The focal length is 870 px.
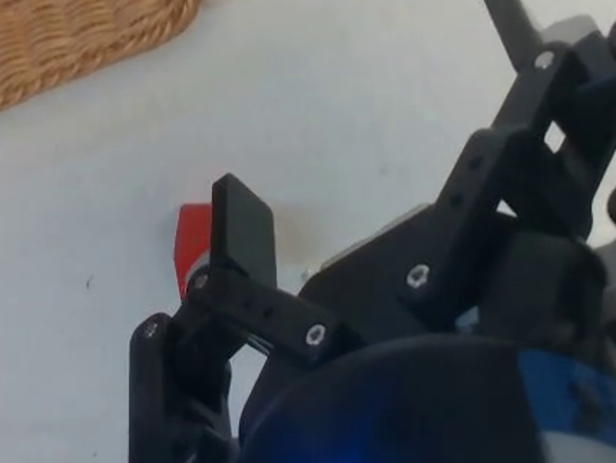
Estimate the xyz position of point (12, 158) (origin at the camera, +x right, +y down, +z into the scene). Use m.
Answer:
(-0.187, -0.046, 0.545)

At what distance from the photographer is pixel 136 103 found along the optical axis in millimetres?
519

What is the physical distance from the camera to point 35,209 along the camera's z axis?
573 mm

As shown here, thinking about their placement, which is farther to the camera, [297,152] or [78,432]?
[78,432]

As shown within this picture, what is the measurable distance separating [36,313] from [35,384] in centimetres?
8.6

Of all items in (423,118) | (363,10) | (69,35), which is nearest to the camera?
(69,35)

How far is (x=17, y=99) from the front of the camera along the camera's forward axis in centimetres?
44.0

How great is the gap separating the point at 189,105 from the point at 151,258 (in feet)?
0.436

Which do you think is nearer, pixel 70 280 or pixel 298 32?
pixel 298 32

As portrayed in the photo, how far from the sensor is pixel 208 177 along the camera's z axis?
21.92 inches

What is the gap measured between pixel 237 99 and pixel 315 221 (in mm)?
109

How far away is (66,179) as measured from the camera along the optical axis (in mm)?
557

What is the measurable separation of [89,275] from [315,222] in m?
0.168

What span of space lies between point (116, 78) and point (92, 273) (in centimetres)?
16.4

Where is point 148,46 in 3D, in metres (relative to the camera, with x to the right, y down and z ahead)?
(-0.078, -0.090, 0.420)

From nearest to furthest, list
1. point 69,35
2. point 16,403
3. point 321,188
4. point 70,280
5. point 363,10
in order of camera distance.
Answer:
point 69,35, point 363,10, point 321,188, point 70,280, point 16,403

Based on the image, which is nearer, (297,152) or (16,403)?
(297,152)

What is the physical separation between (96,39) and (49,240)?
20.6 centimetres

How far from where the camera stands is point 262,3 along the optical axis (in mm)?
478

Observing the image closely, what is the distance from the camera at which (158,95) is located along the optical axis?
1.691 feet

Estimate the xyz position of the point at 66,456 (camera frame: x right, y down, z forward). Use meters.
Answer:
(-0.212, 0.197, 0.758)

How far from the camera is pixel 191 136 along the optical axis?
536 millimetres

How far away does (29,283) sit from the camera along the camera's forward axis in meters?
0.618
